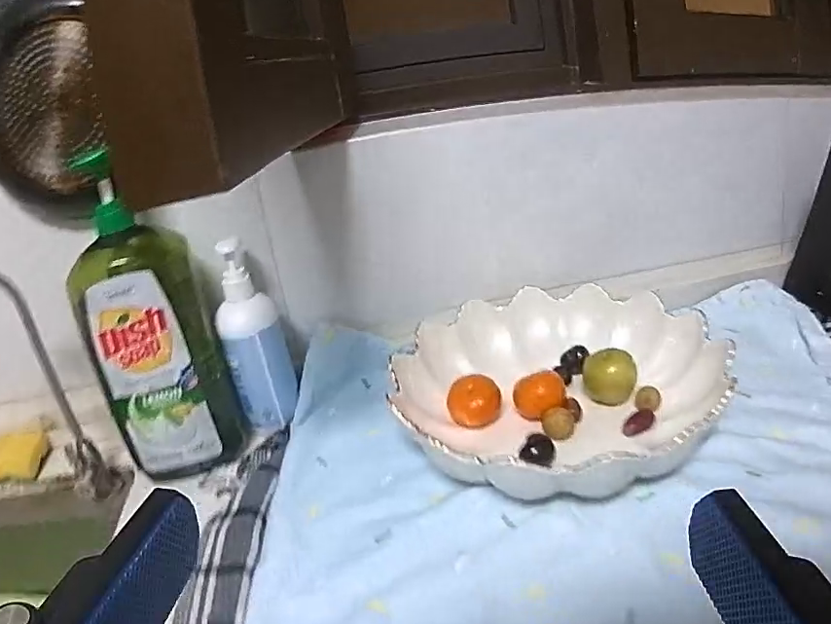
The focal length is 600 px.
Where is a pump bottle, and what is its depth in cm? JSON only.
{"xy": [254, 344], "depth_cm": 50.6}
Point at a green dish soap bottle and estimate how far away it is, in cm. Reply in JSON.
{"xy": [155, 344], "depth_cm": 44.5}
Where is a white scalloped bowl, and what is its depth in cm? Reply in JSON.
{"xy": [685, 344], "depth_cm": 50.6}
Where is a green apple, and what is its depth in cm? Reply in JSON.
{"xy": [609, 375], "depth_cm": 49.1}
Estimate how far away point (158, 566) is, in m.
0.09
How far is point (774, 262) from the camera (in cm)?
66.0
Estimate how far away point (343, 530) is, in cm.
41.6
